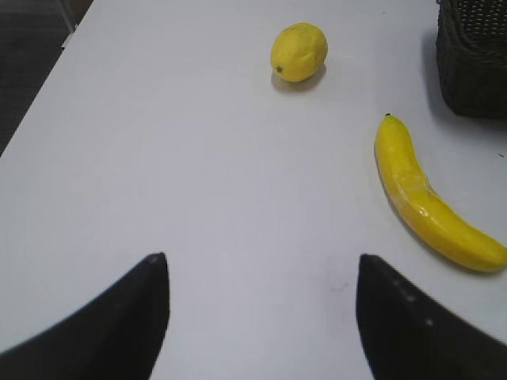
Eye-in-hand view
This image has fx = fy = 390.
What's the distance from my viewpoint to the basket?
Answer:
398 mm
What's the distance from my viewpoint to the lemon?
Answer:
448 mm
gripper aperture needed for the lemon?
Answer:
73 mm
